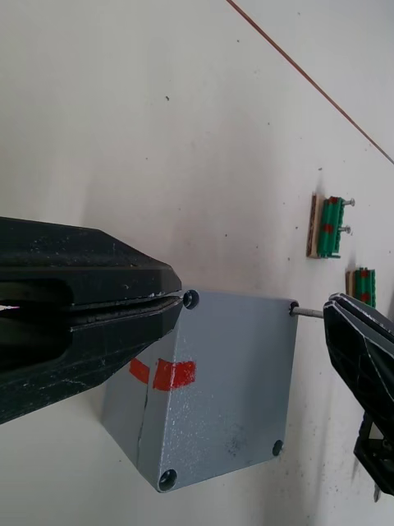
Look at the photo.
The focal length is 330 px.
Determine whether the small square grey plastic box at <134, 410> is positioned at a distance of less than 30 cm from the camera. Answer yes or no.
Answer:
yes
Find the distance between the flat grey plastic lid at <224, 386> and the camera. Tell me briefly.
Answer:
It's 13.1 cm away.
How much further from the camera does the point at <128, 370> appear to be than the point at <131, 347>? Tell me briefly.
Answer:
7.2 cm more distance.
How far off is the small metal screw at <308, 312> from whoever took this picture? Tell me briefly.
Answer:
It's 14.9 cm away.
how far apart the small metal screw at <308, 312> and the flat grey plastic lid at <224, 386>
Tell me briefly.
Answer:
It's about 5.2 cm.
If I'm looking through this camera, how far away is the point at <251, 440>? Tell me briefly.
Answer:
Its depth is about 14.4 cm.
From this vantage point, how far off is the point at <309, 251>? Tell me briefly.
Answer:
That's 25.0 cm.
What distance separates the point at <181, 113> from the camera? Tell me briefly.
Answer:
I'd say 17.7 cm.
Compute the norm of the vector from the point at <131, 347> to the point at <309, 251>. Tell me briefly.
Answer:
That's roughly 20.8 cm.
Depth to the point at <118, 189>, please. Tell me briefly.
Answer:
It's about 15.6 cm away.
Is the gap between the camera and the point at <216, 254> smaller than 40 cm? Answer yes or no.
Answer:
yes
